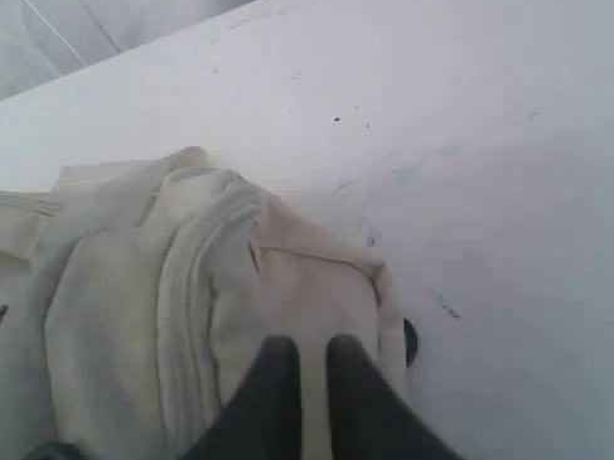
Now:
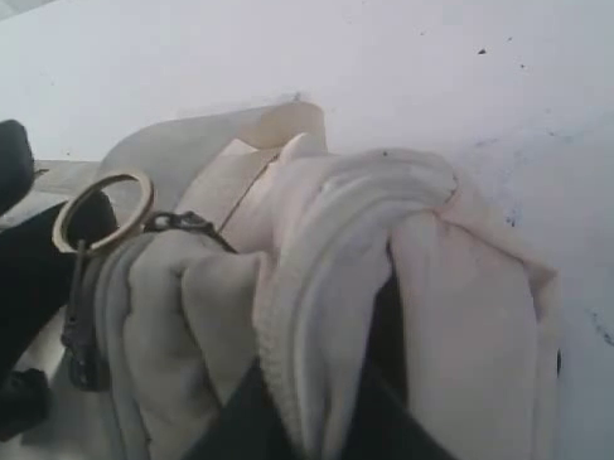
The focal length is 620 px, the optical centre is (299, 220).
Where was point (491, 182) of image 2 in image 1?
[353, 211]
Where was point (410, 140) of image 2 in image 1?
[286, 190]
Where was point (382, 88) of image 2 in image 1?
[260, 154]
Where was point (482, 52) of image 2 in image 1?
[337, 119]
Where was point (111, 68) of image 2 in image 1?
[11, 168]
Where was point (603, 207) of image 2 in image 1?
[438, 217]
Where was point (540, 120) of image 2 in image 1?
[385, 161]
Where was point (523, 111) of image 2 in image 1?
[372, 156]
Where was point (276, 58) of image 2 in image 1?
[168, 141]
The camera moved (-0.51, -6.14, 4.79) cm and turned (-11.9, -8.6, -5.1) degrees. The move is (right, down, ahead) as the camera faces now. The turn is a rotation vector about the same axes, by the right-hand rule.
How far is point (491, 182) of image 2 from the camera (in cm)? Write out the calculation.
Same point in image 1: (353, 211)
Lens distortion: small
Without the rotation = (353, 211) rotated by (11.9, 8.6, 5.1) degrees = (458, 87)
Parallax in y = 87 - 182 = -95 px
Pixels from centre = 87 - 220 = -133 px
Depth = (focal length × move down - pixels from centre × move ahead) / parallax = (620 × (-6.14) - (-133) × 4.79) / (-95) = (-3806.8 - (-637.07)) / (-95) = -3169.73 / (-95) = 33.4 cm
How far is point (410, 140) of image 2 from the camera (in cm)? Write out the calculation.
Same point in image 1: (286, 190)
Lens distortion: small
Without the rotation = (286, 190) rotated by (11.9, 8.6, 5.1) degrees = (390, 60)
Parallax in y = 60 - 140 = -80 px
Pixels from centre = 60 - 220 = -160 px
Depth = (focal length × move down - pixels from centre × move ahead) / parallax = (620 × (-6.14) - (-160) × 4.79) / (-80) = (-3806.8 - (-766.4)) / (-80) = -3040.4 / (-80) = 38.0 cm
